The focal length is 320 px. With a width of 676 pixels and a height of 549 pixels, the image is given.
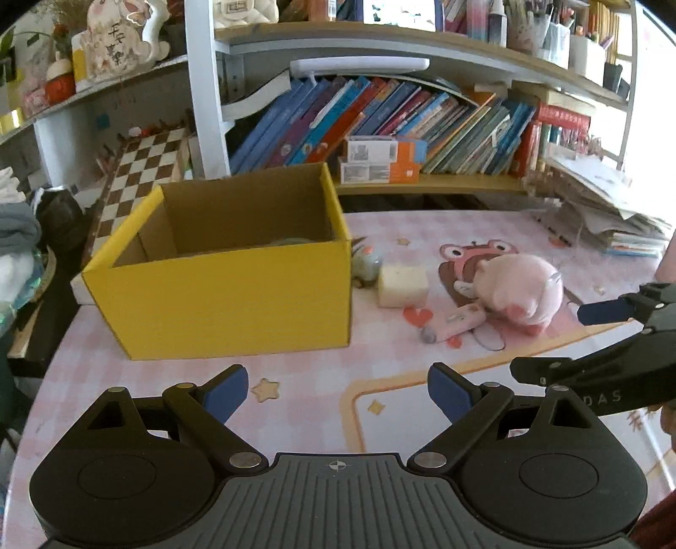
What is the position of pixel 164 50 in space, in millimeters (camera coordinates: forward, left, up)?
(336, 281, 389)

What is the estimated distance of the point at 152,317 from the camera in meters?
0.249

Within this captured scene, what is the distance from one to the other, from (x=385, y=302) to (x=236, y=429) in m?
0.202

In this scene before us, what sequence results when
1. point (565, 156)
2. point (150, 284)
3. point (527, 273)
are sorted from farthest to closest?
point (565, 156) → point (527, 273) → point (150, 284)

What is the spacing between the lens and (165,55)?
13.52 inches

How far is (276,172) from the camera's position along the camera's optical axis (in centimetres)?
38.7

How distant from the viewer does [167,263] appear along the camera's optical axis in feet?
0.714

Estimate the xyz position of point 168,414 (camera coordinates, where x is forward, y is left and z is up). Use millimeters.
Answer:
(80, 52, -37)

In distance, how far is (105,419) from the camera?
68 millimetres

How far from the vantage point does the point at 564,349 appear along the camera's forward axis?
0.289 meters

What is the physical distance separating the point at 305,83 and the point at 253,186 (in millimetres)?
245

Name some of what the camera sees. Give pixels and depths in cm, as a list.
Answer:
- chessboard (140, 178): 41.8 cm
- cream sponge block (402, 285): 33.7 cm
- pink plush (522, 294): 26.8 cm
- small grey-green toy (366, 261): 35.9 cm
- yellow cardboard box (220, 296): 24.4 cm

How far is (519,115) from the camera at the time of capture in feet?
1.749

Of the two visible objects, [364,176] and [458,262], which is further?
[364,176]

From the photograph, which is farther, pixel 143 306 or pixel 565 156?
pixel 565 156

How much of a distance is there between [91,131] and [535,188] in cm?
109.2

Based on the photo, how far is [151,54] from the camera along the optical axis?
0.312 meters

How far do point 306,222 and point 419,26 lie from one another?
1.314 feet
